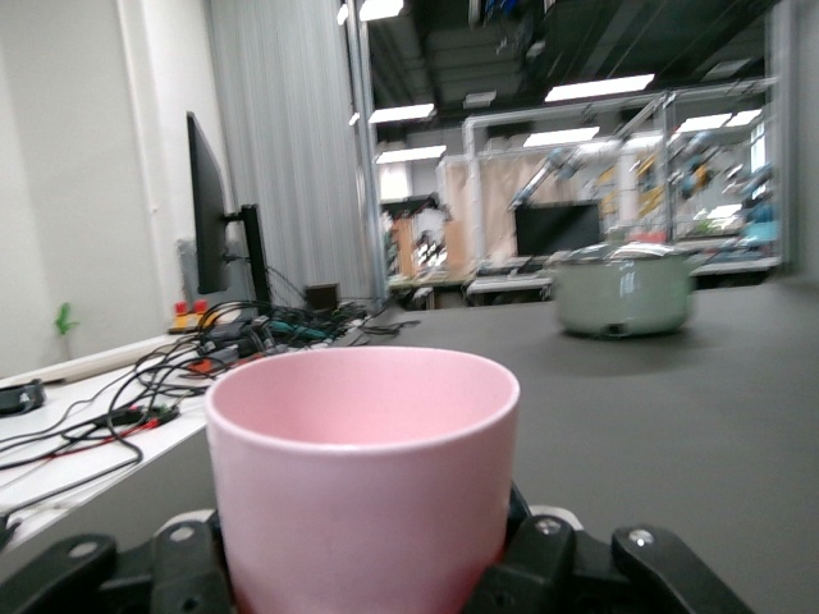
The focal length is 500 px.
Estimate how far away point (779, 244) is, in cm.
133.2
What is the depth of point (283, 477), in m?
0.08
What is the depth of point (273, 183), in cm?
275.1
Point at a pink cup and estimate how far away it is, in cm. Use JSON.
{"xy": [362, 459], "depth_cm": 8.3}
